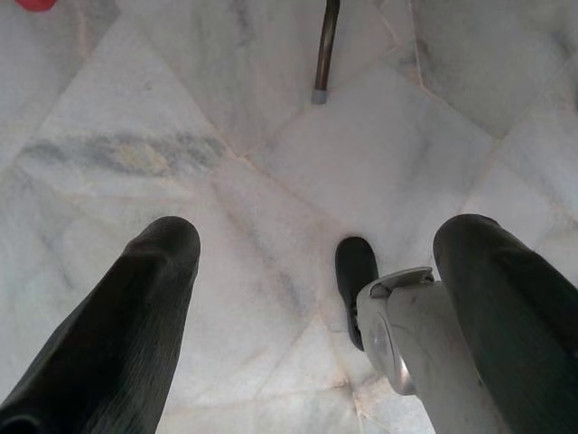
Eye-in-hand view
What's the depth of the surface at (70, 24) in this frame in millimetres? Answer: 636 mm.
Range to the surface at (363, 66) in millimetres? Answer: 608 mm.
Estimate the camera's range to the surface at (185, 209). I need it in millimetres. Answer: 618 mm.
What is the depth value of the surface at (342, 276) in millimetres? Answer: 575 mm.
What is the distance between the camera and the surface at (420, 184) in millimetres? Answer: 602 mm.
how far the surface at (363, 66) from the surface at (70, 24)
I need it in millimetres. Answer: 519 mm.
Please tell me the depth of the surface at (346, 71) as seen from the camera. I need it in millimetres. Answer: 609 mm.
